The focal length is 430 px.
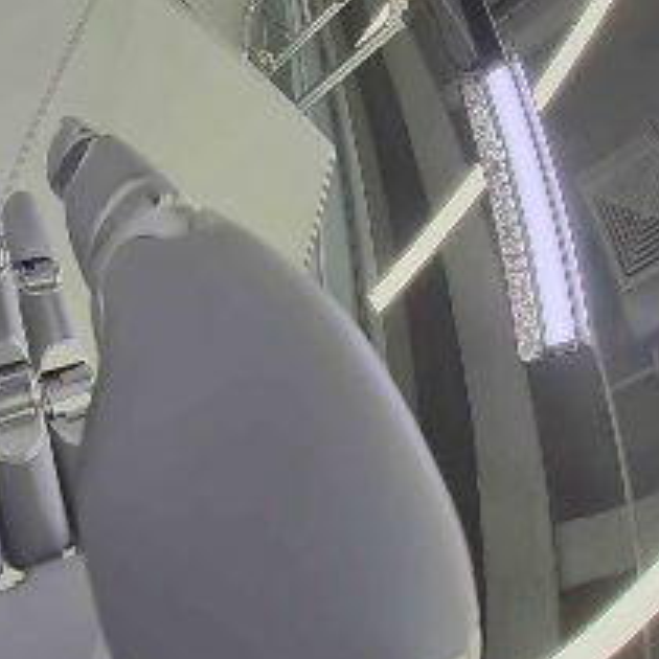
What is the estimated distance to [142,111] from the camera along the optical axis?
101.0 cm

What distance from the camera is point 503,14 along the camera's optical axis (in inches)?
124.61

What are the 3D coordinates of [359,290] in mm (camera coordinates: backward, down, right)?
(-2687, -188, 185)

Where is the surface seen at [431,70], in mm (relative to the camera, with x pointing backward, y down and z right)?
(-2877, -1398, 806)

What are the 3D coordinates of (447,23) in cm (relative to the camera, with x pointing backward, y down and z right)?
(-284.8, -167.9, 97.3)

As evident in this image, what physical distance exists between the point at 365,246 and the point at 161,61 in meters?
1.890

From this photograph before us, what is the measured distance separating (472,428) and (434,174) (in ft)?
4.055

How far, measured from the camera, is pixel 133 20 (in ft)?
3.094

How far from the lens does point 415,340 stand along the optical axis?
260.7 centimetres

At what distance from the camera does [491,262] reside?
2520 millimetres

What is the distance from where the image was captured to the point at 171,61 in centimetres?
103.6

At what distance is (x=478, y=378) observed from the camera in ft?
7.942

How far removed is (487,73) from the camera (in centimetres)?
68.3

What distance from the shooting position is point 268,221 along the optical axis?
1.340 metres

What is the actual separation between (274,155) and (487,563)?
1859mm
